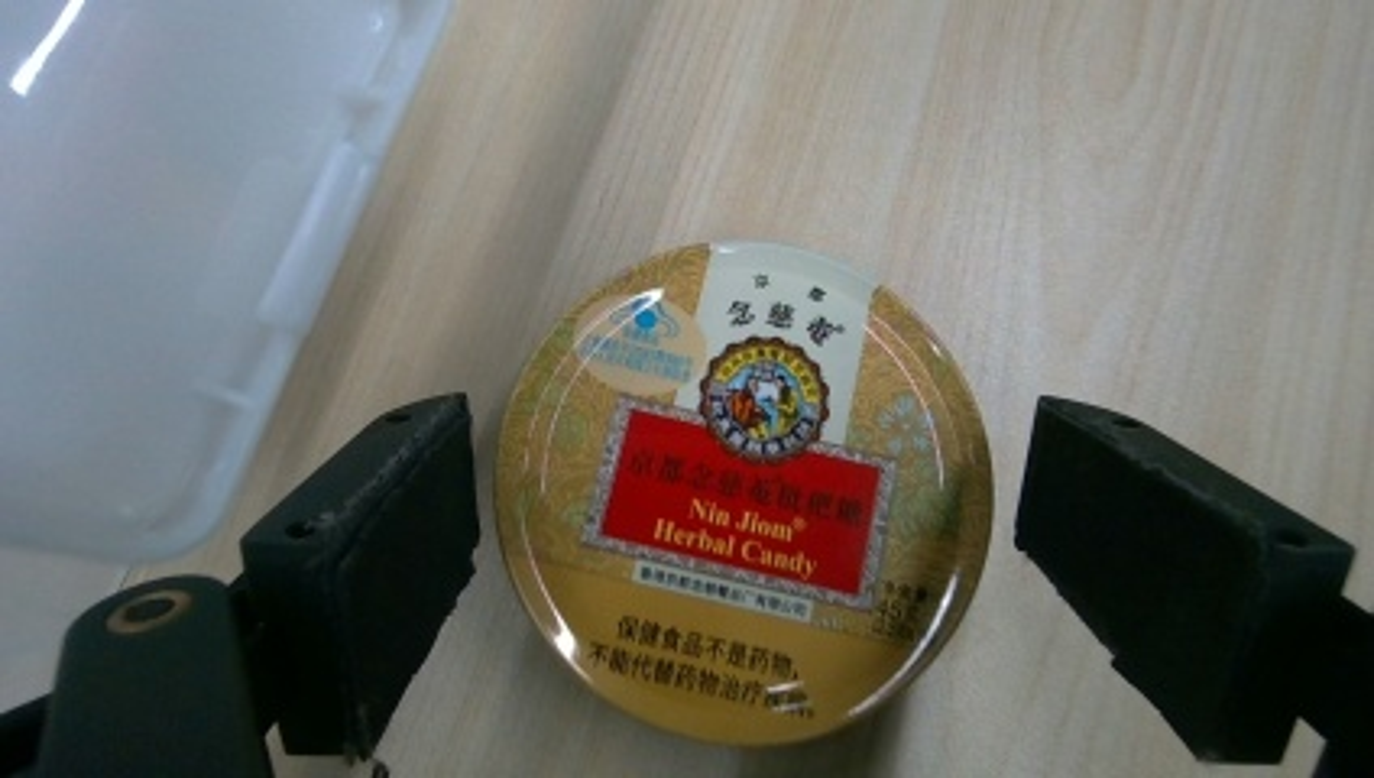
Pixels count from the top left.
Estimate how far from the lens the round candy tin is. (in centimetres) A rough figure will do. 10 cm
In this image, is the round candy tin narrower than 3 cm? nope
